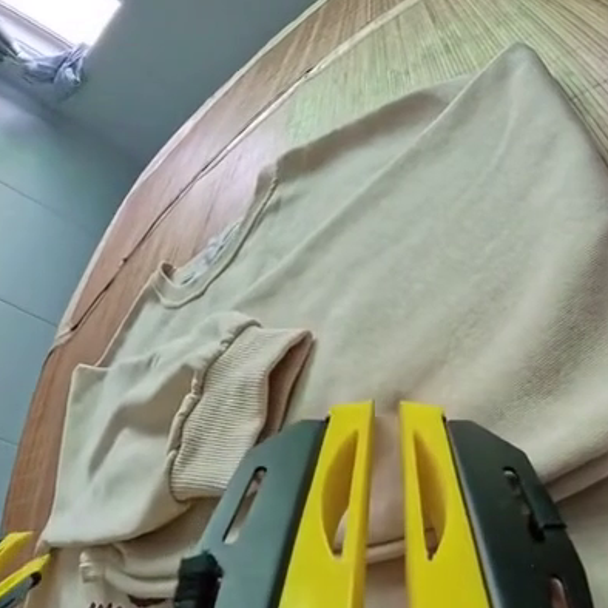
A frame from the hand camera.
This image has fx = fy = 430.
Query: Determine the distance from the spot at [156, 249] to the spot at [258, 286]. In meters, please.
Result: 0.518m
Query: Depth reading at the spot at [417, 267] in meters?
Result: 0.244m
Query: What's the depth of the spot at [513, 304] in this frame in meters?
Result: 0.173m
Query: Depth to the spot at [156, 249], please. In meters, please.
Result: 0.831m
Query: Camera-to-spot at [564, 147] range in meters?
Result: 0.207m
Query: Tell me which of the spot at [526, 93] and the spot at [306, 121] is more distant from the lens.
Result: The spot at [306, 121]
